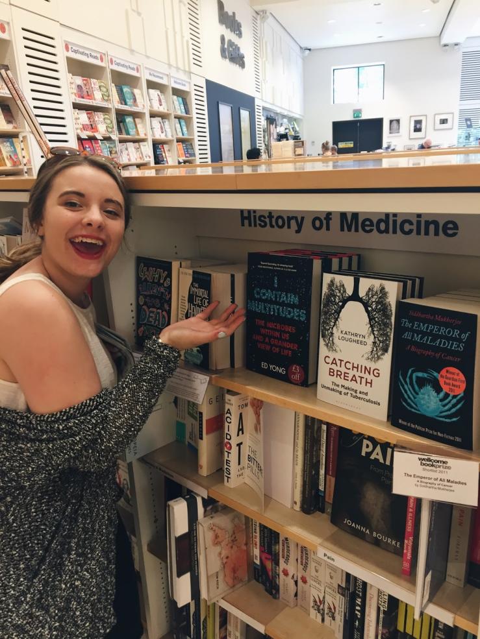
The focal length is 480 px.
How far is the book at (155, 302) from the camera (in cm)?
145.4
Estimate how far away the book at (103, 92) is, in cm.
526.2
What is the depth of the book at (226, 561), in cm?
141.3
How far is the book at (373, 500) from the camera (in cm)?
112.2
